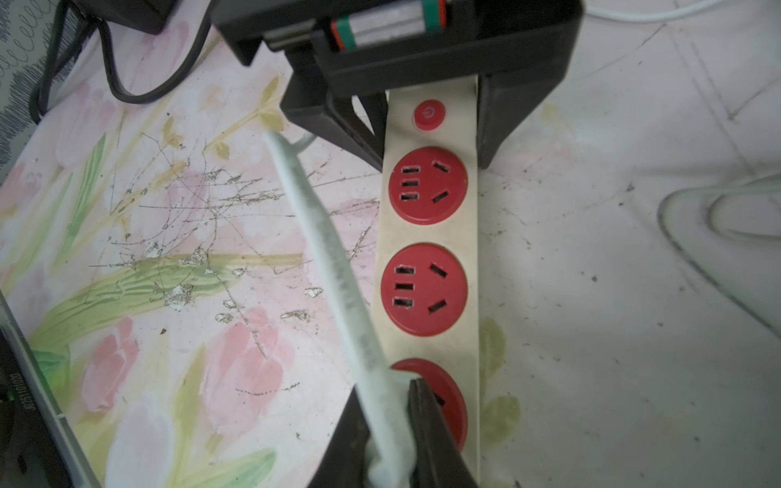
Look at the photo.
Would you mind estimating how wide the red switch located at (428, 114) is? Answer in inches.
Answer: 0.6
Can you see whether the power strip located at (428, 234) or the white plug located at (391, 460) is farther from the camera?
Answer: power strip
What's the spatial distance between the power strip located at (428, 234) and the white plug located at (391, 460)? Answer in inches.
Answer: 3.1
